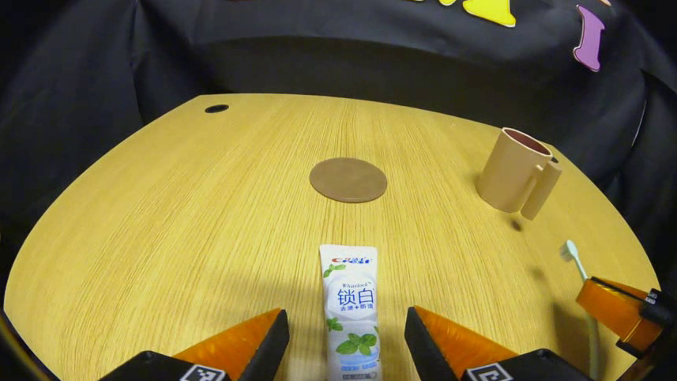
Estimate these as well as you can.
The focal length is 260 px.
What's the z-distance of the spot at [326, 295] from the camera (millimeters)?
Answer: ~159 millimeters
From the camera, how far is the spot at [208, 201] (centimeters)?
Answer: ~24.7 centimeters
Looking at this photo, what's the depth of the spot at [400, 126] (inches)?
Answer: ~18.8 inches
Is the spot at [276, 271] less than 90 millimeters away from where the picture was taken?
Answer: no
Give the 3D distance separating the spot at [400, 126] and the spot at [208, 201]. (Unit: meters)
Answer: ~0.384 meters
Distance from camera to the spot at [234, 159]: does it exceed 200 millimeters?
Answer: yes
